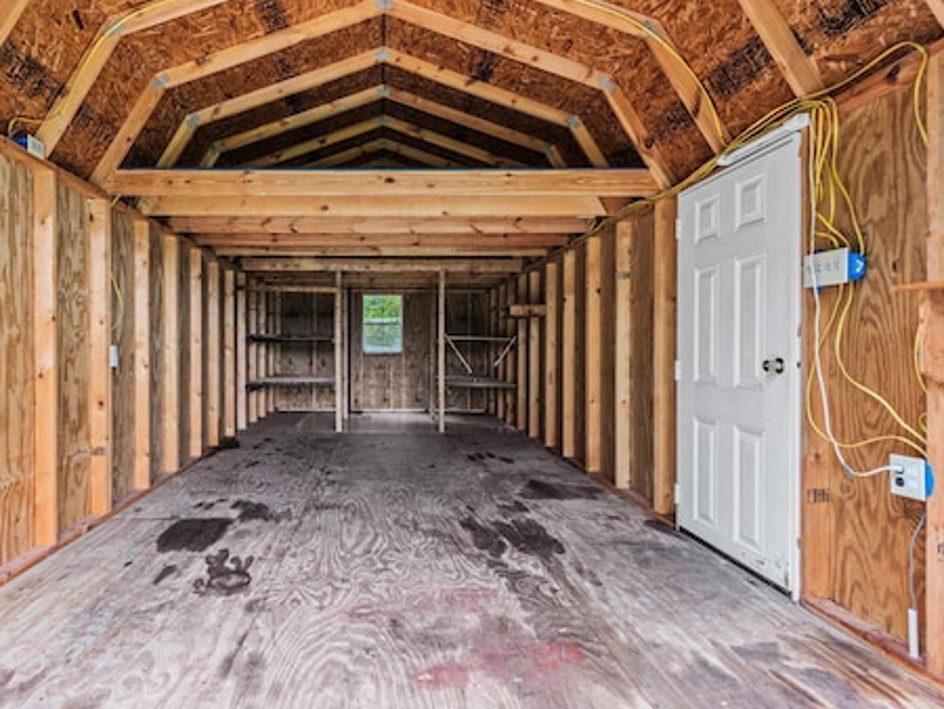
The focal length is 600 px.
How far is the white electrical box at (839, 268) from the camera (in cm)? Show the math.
Edges: (803, 272), (867, 263)
Real size ≈ 25.4 cm
Apparent size = √((867 − 803)² + (272 − 263)²) = 65 px
Distance = focal length × real size ÷ apparent size = 600 × 25.4 ÷ 65 = 234.5 cm
